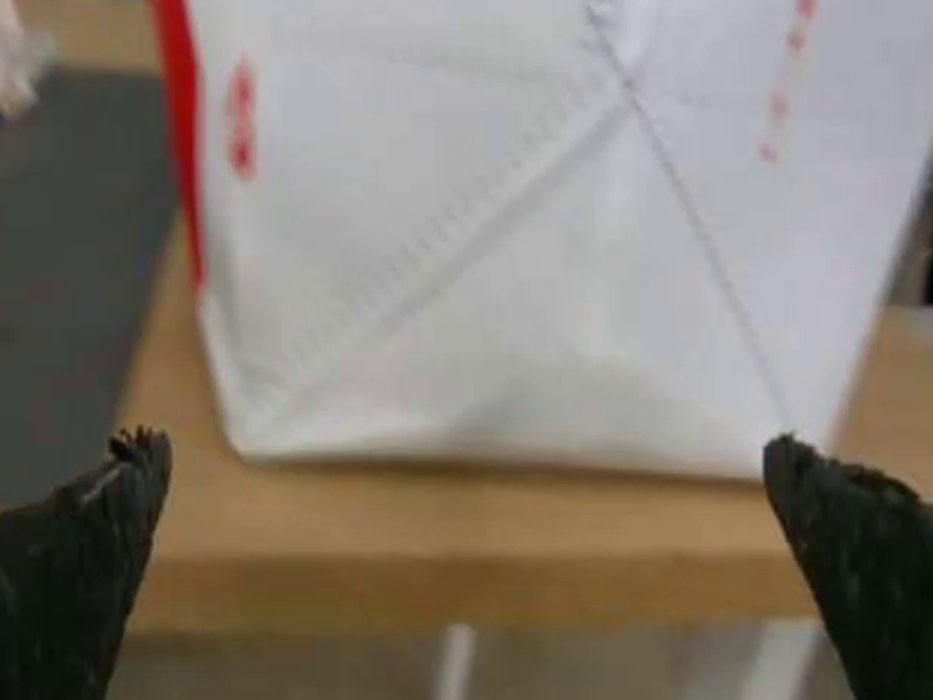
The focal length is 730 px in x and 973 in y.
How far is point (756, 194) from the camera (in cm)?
20.8
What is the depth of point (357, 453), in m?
0.240
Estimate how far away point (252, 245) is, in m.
0.218
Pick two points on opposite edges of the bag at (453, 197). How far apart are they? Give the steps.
Real size ≈ 22.8 cm
Opposite edges: (185, 197), (915, 197)
Size in the image = 915 − 185 = 730 px
